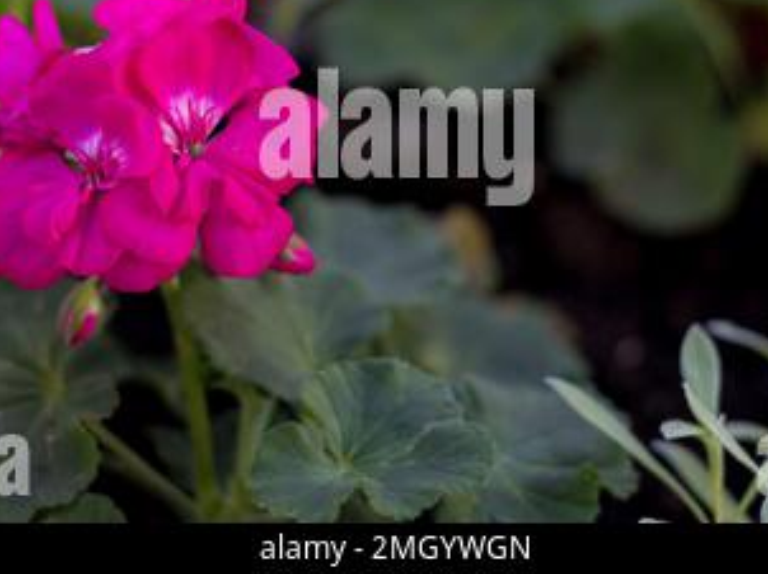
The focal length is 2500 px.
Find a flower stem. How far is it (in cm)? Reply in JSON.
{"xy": [194, 402], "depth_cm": 62.9}
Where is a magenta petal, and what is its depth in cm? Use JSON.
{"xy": [194, 67], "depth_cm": 56.8}
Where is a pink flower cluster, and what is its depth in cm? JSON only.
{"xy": [128, 148], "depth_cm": 55.7}
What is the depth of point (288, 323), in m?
0.64
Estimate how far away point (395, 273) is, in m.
0.71
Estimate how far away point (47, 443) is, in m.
0.61
